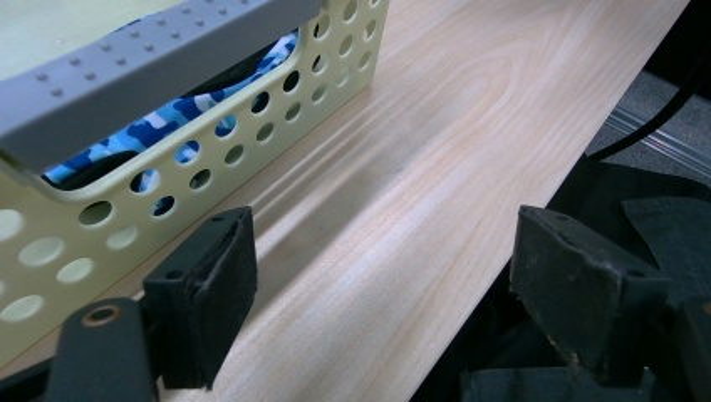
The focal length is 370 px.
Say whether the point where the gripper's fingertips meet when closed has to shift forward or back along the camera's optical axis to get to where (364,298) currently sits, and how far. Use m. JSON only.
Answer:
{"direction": "forward", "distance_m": 0.019}

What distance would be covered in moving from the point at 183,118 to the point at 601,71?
228 millimetres

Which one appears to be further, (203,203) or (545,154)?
(545,154)

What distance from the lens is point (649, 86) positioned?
1246mm

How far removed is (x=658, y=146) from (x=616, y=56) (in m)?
1.185

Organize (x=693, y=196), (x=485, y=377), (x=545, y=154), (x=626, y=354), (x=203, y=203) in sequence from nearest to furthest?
(x=626, y=354) < (x=203, y=203) < (x=545, y=154) < (x=485, y=377) < (x=693, y=196)

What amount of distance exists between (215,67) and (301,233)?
7.5cm

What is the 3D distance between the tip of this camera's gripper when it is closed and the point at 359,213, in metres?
0.038

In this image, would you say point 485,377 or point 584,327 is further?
point 485,377

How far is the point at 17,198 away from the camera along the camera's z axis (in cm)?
7.5

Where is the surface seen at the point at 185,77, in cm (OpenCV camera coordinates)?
(-3.7, -2.7, 7.8)

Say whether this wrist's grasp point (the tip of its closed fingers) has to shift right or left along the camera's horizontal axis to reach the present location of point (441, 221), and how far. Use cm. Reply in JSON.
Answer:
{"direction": "right", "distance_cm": 2.6}

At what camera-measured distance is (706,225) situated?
0.885 ft

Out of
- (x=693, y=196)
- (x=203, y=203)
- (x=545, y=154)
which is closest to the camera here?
(x=203, y=203)

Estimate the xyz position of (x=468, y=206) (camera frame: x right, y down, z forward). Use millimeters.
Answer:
(48, 2, 156)

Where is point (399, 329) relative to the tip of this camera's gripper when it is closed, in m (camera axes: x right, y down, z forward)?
(0.006, 0.037, 0.014)

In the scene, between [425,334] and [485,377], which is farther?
[485,377]

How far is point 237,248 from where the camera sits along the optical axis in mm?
79

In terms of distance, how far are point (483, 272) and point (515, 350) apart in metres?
0.122

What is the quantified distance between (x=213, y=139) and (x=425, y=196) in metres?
0.088

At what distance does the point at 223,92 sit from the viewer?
5.17 inches

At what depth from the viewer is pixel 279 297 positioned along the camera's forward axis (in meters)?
0.130

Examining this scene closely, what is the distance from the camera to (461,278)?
0.139m

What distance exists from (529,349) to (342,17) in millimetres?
218

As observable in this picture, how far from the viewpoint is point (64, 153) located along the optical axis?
6.7 centimetres

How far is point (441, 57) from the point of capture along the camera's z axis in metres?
0.207

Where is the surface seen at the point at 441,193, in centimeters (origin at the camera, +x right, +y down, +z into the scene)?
(3.8, -0.3, 15.9)
